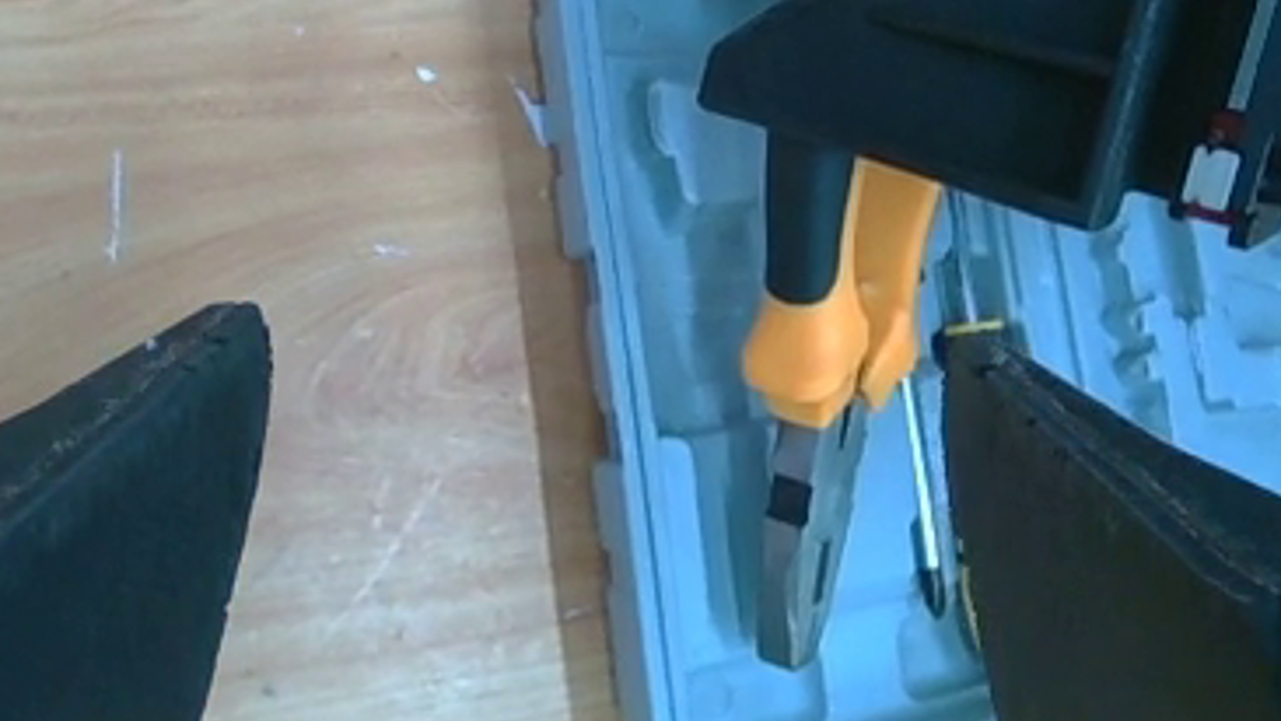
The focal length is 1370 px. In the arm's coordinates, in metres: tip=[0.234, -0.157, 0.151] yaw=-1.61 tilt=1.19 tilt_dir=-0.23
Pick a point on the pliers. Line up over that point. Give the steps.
Pliers: at (831, 358)
Going straight down, the gripper lands at: (288, 443)
Error right in the picture ≈ 0.090 m
Error up in the picture ≈ 0.018 m
Picture right, in the arm's axes = (cos(yaw), sin(yaw)) = (cos(-1.61), sin(-1.61)) = (-0.039, -0.999)
Picture up, in the arm's axes = (-sin(yaw), cos(yaw)) = (0.999, -0.039)
Move = error right × picture right + error up × picture up = 0.090 × (-0.039, -0.999) + 0.018 × (0.999, -0.039) = (0.014, -0.091) m
Target = tip + move = (0.234, -0.157) + (0.014, -0.091) = (0.248, -0.248) m
Distance to move = √(0.014² + (-0.091)²) = 0.092 m
Lined up already (within 0.02 m)? 0.092 ≥ 0.02, so no
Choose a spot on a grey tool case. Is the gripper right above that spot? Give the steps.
Grey tool case: at (1251, 358)
Going straight down, the gripper lands at: (288, 443)
Error right in the picture ≈ 0.261 m
Error up in the picture ≈ 0.038 m
Picture right, in the arm's axes = (cos(yaw), sin(yaw)) = (cos(-1.61), sin(-1.61)) = (-0.039, -0.999)
Picture up, in the arm's axes = (-sin(yaw), cos(yaw)) = (0.999, -0.039)
Move = error right × picture right + error up × picture up = 0.261 × (-0.039, -0.999) + 0.038 × (0.999, -0.039) = (0.028, -0.262) m
Target = tip + move = (0.234, -0.157) + (0.028, -0.262) = (0.262, -0.419) m
Distance to move = √(0.028² + (-0.262)²) = 0.263 m
Lined up (within 0.02 m)? 0.263 ≥ 0.02, so no
